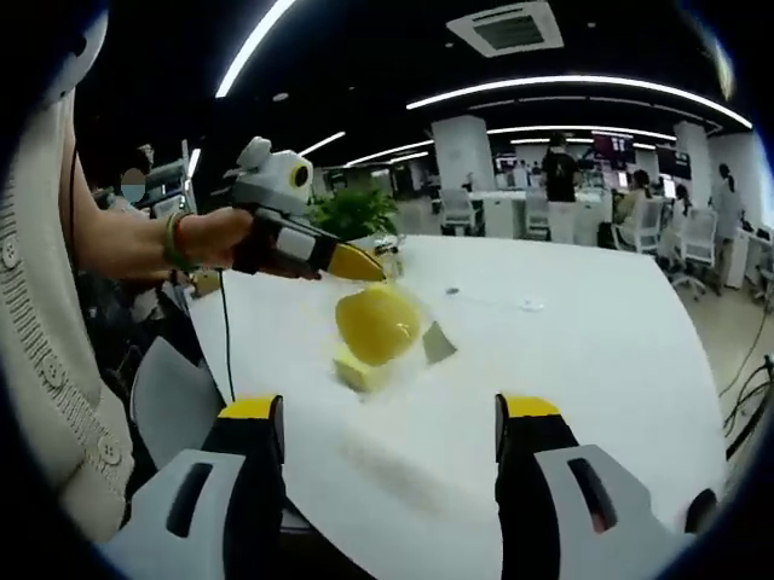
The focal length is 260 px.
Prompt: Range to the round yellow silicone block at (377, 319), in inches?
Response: 8.7 inches

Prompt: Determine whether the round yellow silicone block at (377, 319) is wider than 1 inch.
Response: Yes

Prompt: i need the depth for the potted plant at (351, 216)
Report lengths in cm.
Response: 87.5 centimetres

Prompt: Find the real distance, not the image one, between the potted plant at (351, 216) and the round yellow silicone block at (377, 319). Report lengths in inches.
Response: 28.4 inches

